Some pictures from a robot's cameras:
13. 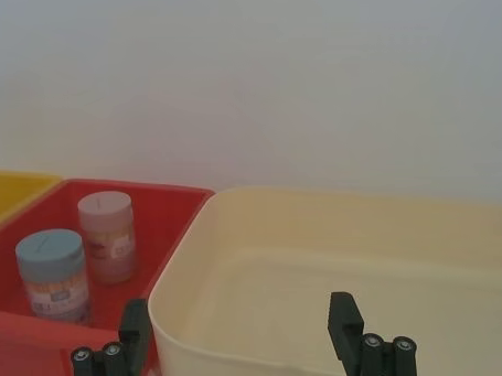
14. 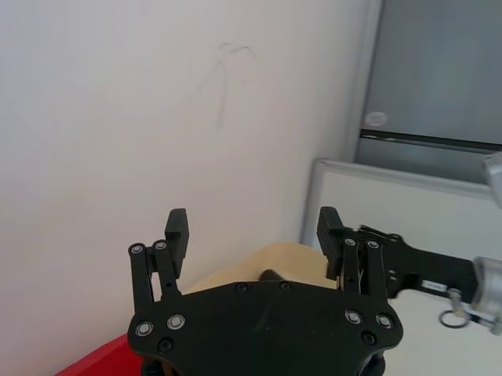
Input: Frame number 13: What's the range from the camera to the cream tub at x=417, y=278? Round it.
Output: Somewhere near 44 cm.
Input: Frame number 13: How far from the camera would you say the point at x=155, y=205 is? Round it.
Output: Its depth is about 47 cm.
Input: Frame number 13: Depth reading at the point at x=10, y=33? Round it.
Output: I'd say 50 cm.
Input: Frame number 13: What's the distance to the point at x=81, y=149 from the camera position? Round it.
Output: Roughly 54 cm from the viewpoint.
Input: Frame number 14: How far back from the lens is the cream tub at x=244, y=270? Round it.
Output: Somewhere near 66 cm.
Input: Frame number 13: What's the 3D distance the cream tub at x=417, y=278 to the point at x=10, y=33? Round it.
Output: About 53 cm, straight-line.
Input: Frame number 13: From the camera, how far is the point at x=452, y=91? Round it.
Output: It's roughly 46 cm from the lens.
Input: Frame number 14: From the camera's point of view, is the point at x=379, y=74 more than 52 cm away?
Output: Yes
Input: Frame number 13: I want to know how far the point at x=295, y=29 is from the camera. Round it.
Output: Its depth is about 46 cm.
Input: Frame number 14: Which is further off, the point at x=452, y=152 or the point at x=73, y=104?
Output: The point at x=452, y=152 is further.
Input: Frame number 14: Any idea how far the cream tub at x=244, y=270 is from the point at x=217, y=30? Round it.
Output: It comes to 46 cm.
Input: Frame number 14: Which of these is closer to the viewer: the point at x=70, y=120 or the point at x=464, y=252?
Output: It's the point at x=70, y=120.
